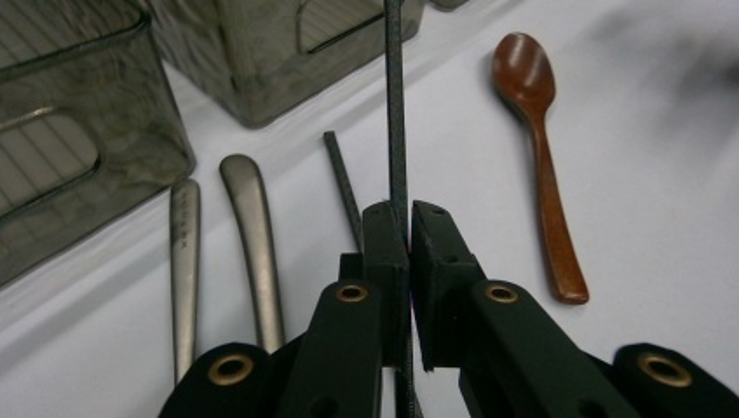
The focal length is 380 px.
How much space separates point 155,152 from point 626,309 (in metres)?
0.221

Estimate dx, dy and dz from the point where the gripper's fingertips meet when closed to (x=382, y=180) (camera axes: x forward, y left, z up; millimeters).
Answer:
(83, 3, 22)

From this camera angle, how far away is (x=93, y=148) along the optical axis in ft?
0.449

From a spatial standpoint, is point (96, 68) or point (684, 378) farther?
point (96, 68)

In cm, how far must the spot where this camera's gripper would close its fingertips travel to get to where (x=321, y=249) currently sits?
6.7

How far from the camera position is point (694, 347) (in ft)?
0.550

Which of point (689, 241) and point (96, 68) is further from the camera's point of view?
point (689, 241)

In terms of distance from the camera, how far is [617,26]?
306 mm

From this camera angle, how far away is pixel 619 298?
0.578 feet

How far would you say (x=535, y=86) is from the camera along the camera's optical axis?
23.0 centimetres

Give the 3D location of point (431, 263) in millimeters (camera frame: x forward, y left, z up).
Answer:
(74, -12, -11)

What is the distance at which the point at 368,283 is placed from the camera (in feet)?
0.230

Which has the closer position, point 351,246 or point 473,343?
point 473,343

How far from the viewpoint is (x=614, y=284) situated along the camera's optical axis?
18.0cm

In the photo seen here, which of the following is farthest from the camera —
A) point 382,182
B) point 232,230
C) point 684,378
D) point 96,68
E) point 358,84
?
point 358,84

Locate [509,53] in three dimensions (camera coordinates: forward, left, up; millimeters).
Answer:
(240, -89, 99)

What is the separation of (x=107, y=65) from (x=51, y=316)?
0.097m

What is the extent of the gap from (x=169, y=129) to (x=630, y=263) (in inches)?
8.81

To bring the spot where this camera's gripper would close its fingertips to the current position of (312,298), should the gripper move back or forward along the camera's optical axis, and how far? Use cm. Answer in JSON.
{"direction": "forward", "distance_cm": 4.6}

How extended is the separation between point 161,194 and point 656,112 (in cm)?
30.7

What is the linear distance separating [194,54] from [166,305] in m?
0.124

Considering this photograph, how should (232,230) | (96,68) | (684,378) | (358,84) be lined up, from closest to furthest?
(684,378)
(96,68)
(232,230)
(358,84)

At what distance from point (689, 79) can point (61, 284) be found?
1.321 ft

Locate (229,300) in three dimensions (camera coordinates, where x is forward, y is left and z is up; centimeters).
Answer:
(15.4, 5.7, -3.7)

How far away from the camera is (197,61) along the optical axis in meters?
0.193

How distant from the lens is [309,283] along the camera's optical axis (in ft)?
0.533

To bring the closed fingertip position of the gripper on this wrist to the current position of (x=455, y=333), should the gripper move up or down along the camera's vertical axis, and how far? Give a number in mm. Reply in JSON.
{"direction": "down", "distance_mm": 17}
